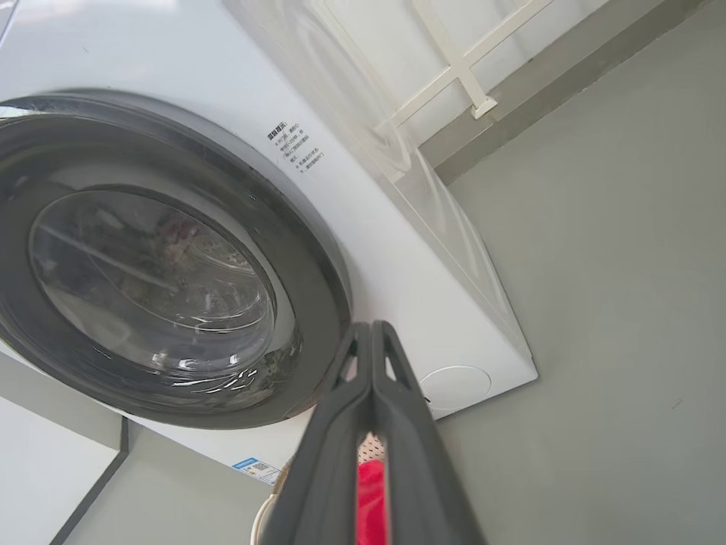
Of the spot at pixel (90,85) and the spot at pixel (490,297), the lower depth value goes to the spot at pixel (90,85).
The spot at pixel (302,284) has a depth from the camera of 0.357 m.
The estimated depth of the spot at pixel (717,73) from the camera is 0.665 m.
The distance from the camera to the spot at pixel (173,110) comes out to 0.294 m.
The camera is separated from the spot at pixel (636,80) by 0.828 m.
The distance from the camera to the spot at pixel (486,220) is 0.851 m.
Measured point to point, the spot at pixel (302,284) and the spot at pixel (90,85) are 0.242 m apart.
